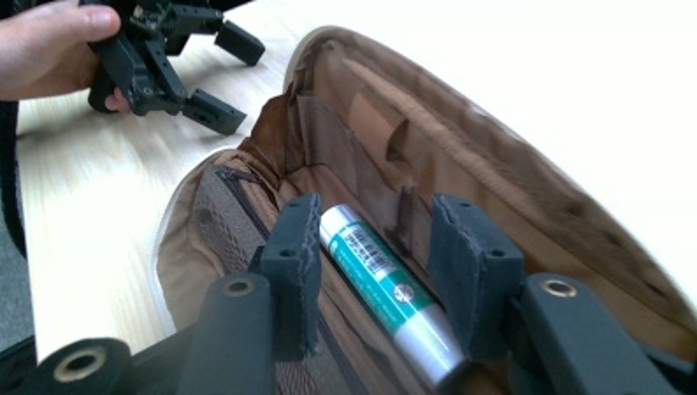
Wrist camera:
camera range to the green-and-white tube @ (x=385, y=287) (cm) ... 17
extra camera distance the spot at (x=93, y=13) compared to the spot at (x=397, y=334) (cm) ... 8
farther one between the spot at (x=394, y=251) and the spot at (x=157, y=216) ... spot at (x=157, y=216)
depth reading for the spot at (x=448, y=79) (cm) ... 31
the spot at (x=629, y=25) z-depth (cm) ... 33
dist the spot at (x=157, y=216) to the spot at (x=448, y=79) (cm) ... 24
